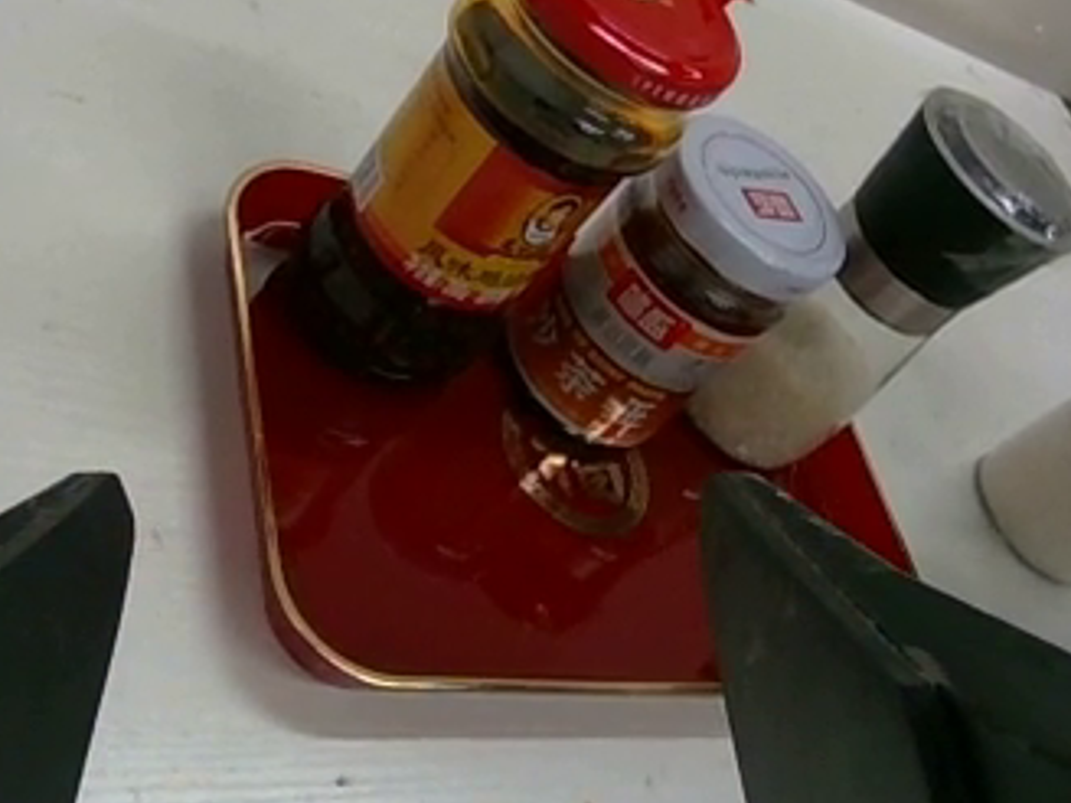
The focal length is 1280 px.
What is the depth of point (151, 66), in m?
0.41
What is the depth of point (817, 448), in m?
0.46
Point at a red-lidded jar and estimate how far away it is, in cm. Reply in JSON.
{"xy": [586, 40], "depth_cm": 28.3}
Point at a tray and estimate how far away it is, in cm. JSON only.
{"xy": [448, 546], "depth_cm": 35.3}
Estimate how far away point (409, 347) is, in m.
0.36
